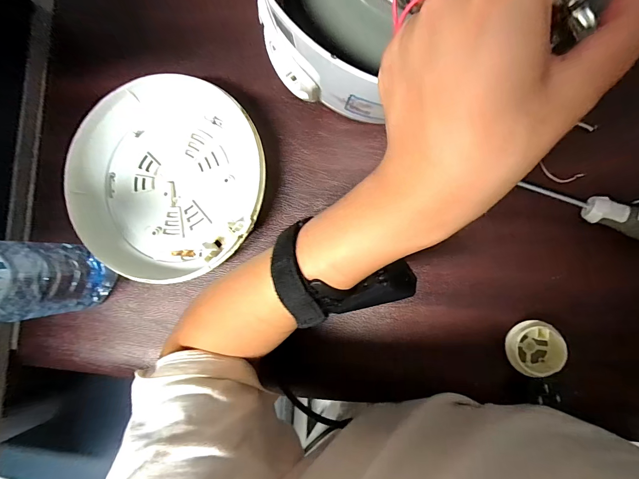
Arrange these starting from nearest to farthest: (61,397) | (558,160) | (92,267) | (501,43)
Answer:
1. (501,43)
2. (558,160)
3. (92,267)
4. (61,397)

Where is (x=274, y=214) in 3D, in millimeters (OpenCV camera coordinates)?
(-47, -26, 355)

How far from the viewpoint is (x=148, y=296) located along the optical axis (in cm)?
36.8

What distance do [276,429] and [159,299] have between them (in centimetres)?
19.2

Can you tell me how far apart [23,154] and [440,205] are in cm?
47.1

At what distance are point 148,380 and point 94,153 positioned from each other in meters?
0.252

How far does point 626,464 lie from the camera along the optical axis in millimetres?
211

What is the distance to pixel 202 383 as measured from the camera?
0.227 metres

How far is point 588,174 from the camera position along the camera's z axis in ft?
1.019

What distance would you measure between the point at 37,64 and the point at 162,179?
0.215 m

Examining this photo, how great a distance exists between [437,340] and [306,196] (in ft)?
0.622

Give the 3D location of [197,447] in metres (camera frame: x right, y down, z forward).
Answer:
(-0.070, 0.120, 0.196)

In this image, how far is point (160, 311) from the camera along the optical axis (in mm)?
368

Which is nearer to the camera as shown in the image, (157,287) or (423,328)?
(423,328)

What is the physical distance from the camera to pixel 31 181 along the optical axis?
1.293 feet

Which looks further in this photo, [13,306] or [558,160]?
[558,160]

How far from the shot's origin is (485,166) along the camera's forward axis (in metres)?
0.140

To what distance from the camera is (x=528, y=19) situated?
110mm

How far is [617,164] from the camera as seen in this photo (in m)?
0.309

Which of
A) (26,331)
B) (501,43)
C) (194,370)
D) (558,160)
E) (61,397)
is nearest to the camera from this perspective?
(501,43)

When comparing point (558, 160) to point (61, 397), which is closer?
point (558, 160)

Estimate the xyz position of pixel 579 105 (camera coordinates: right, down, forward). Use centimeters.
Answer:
(10.0, -5.2, 13.0)

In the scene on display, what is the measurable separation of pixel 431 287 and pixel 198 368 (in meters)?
0.217
